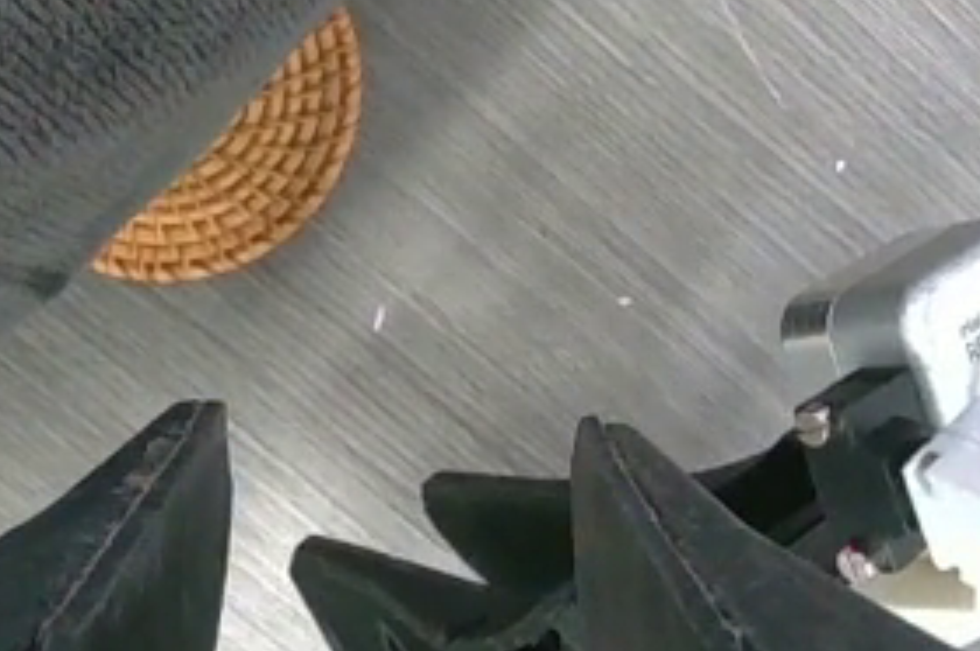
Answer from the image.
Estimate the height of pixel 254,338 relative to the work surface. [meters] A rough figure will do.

0.00 m

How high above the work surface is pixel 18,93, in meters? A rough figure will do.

0.20 m

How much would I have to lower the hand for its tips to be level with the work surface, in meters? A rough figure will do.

0.24 m

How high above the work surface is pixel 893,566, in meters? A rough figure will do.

0.21 m

